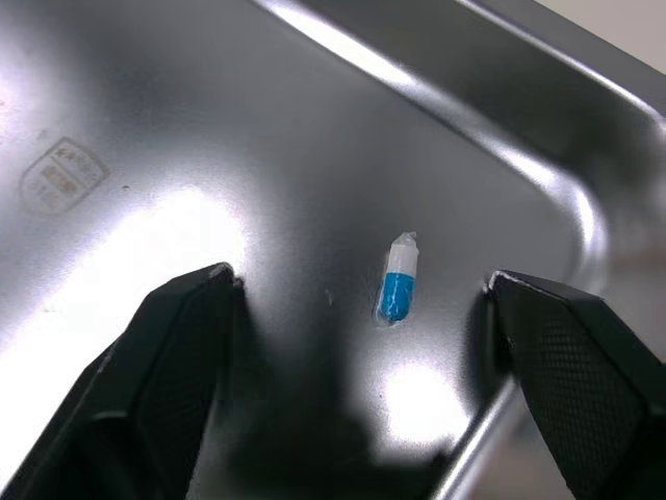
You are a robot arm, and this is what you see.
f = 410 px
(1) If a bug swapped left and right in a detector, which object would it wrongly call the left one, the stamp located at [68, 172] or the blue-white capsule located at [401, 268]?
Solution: the blue-white capsule
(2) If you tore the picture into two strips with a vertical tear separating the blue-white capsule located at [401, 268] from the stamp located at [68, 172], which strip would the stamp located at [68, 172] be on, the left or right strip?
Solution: left
